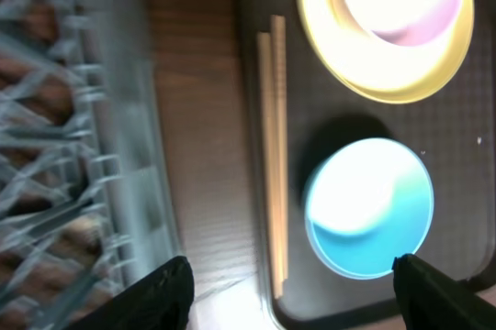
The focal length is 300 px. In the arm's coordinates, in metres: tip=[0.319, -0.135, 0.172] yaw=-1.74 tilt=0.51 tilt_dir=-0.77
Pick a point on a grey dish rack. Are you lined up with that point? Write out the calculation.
Grey dish rack: pixel (90, 179)
Where the gripper would land: (229, 195)
Offset right in the picture ≈ -0.105 m
Offset up in the picture ≈ 0.017 m
Picture right, in the arm's axes = (cos(yaw), sin(yaw)) = (cos(-1.74), sin(-1.74)) = (-0.168, -0.986)
Picture up, in the arm's axes = (-sin(yaw), cos(yaw)) = (0.986, -0.168)
Move = offset right · picture right + offset up · picture up = -0.105 · (-0.168, -0.986) + 0.017 · (0.986, -0.168) = (0.034, 0.101) m
New position = tip + move = (0.319, -0.135) + (0.034, 0.101) = (0.353, -0.034) m
Distance to move = √(0.034² + 0.101²) = 0.107 m
Lined up (within 0.02 m)? 0.107 ≥ 0.02, so no
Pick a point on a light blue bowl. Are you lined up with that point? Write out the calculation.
Light blue bowl: pixel (357, 252)
Where the gripper would land: (229, 195)
Offset right in the picture ≈ 0.117 m
Offset up in the picture ≈ -0.056 m
Picture right, in the arm's axes = (cos(yaw), sin(yaw)) = (cos(-1.74), sin(-1.74)) = (-0.168, -0.986)
Picture up, in the arm's axes = (-sin(yaw), cos(yaw)) = (0.986, -0.168)
Move = offset right · picture right + offset up · picture up = 0.117 · (-0.168, -0.986) + (-0.056) · (0.986, -0.168) = (-0.075, -0.106) m
New position = tip + move = (0.319, -0.135) + (-0.075, -0.106) = (0.244, -0.241) m
Distance to move = √((-0.075)² + (-0.106)²) = 0.130 m
Lined up (within 0.02 m)? 0.130 ≥ 0.02, so no
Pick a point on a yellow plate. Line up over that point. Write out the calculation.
Yellow plate: pixel (394, 73)
Where the gripper would land: (229, 195)
Offset right in the picture ≈ 0.162 m
Offset up in the picture ≈ 0.119 m
Picture right, in the arm's axes = (cos(yaw), sin(yaw)) = (cos(-1.74), sin(-1.74)) = (-0.168, -0.986)
Picture up, in the arm's axes = (-sin(yaw), cos(yaw)) = (0.986, -0.168)
Move = offset right · picture right + offset up · picture up = 0.162 · (-0.168, -0.986) + 0.119 · (0.986, -0.168) = (0.090, -0.180) m
New position = tip + move = (0.319, -0.135) + (0.090, -0.180) = (0.409, -0.315) m
Distance to move = √(0.090² + (-0.180)²) = 0.201 m
Already lined up (within 0.02 m)? 0.201 ≥ 0.02, so no
